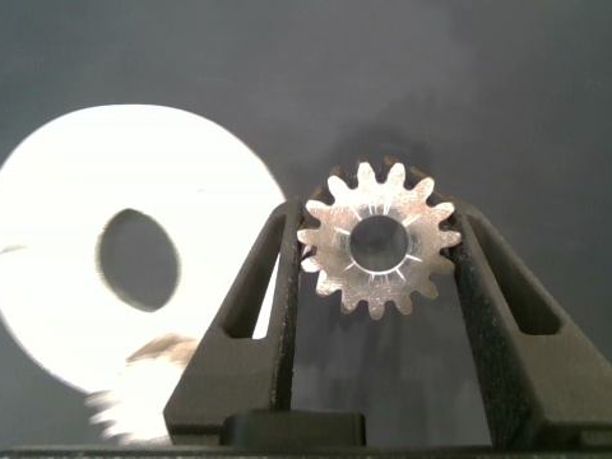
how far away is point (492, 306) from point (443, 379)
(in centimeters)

Just about 12.2 cm.

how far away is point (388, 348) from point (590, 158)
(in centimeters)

Just about 12.0 cm.

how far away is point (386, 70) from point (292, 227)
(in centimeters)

Just about 10.4 cm.

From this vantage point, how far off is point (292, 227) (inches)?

Point (292, 227) sits about 4.1 in away.

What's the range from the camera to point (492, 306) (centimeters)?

Depth: 8.1 cm.

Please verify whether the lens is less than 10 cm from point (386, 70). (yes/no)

no

